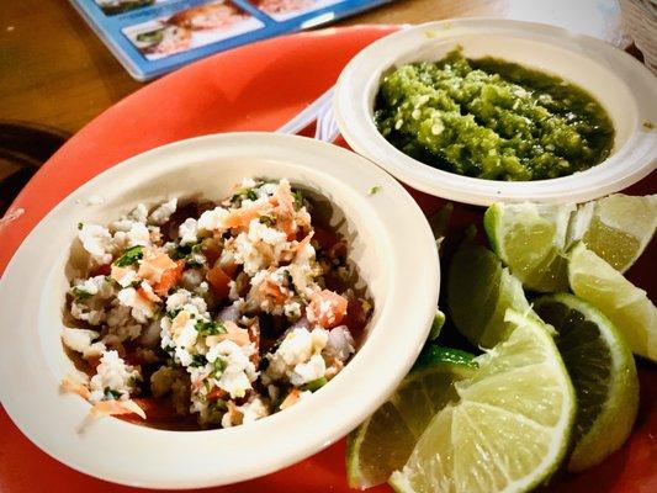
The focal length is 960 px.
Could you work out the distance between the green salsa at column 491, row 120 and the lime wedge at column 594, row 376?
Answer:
Roughly 0.107 metres.
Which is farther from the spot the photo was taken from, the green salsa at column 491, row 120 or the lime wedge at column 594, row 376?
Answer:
The green salsa.
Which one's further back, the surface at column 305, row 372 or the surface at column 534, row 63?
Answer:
The surface at column 534, row 63.
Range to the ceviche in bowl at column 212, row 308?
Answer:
Roughly 0.272 metres.
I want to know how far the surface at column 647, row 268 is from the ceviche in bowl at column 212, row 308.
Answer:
Roughly 0.136 metres.
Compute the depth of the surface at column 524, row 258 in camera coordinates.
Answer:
Roughly 0.282 metres.
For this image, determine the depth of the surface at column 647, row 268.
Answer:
Roughly 0.301 metres.
